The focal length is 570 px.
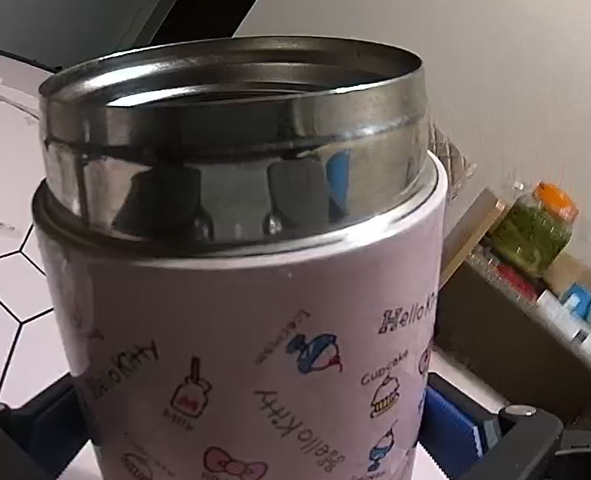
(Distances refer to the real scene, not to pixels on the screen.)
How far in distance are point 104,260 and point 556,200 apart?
119.5 centimetres

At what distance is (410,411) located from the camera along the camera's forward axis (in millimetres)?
103

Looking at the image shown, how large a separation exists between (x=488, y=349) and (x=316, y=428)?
1.300 meters

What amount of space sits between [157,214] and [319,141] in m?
0.023

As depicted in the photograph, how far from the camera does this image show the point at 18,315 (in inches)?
10.22

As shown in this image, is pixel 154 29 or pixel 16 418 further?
pixel 154 29

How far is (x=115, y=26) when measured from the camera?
106.25 inches

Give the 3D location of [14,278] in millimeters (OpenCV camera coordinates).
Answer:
(-149, 21, 279)

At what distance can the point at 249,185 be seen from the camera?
73 millimetres

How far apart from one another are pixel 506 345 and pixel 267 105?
1.329 meters

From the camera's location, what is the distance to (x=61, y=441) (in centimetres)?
10.1

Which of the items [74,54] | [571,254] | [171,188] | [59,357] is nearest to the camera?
[171,188]

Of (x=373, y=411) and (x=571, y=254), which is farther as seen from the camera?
(x=571, y=254)

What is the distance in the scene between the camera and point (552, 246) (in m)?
1.122

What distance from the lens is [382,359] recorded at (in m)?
0.090

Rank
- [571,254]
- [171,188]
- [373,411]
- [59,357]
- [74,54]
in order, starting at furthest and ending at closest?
[74,54] → [571,254] → [59,357] → [373,411] → [171,188]

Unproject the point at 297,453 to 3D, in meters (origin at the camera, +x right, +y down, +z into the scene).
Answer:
(0.001, 0.035, 0.091)

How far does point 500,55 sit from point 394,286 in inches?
51.44

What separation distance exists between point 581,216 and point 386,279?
4.348 feet

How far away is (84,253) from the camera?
79 mm

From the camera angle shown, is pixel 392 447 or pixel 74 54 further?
pixel 74 54

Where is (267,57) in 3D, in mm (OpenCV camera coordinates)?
(-5, -36, 110)

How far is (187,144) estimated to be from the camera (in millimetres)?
71
